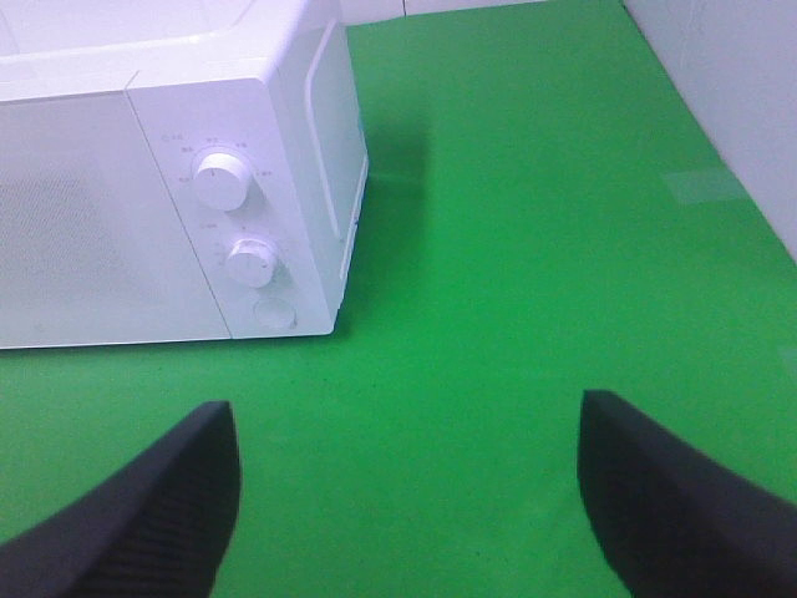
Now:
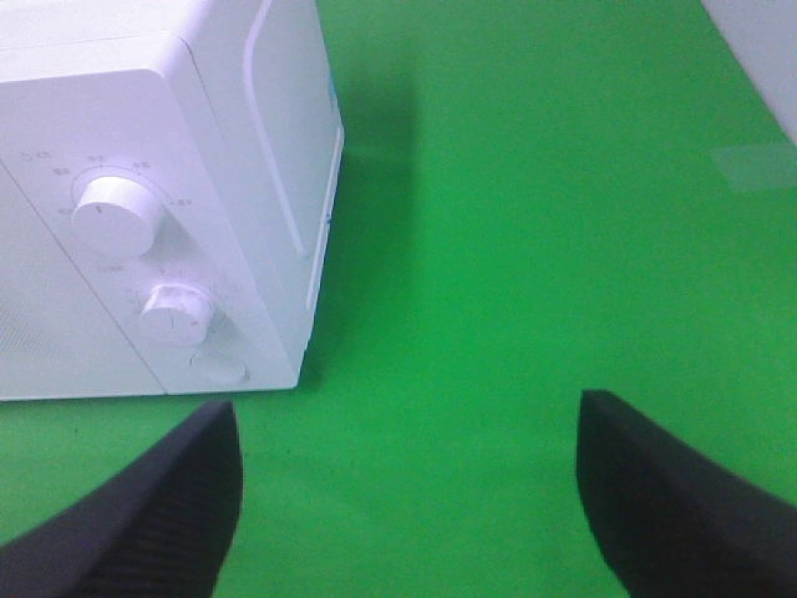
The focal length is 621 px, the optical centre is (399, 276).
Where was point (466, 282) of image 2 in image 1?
[464, 267]
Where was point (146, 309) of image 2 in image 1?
[230, 255]
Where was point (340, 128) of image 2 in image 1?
[366, 157]
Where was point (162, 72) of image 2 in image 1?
[263, 80]
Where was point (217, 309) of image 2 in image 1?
[279, 261]
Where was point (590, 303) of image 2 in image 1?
[562, 281]
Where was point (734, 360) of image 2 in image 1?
[671, 320]
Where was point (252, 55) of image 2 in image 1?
[311, 82]
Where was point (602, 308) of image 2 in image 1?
[571, 285]
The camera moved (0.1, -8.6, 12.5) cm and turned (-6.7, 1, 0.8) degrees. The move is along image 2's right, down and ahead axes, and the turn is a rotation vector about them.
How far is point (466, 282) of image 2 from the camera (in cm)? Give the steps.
Same point in image 1: (464, 267)
Lens distortion: small
Without the rotation = (464, 267) rotated by (6.7, -1, -0.8) degrees = (453, 193)
Parallax in y = 193 - 282 = -89 px
Pixels from centre = 193 - 276 = -83 px
Depth = (focal length · move down - pixels from centre · move ahead) / parallax = (621 · (-8.6) - (-83) · 12.5) / (-89) = (-5340.6 - (-1037.5)) / (-89) = -4303.1 / (-89) = 48.3 cm
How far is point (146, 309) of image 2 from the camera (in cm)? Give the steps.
Same point in image 1: (230, 255)
Lens distortion: small
Without the rotation = (230, 255) rotated by (6.7, -1, -0.8) degrees = (216, 184)
Parallax in y = 184 - 309 = -125 px
Pixels from centre = 184 - 276 = -92 px
Depth = (focal length · move down - pixels from centre · move ahead) / parallax = (621 · (-8.6) - (-92) · 12.5) / (-125) = (-5340.6 - (-1150)) / (-125) = -4190.6 / (-125) = 33.5 cm
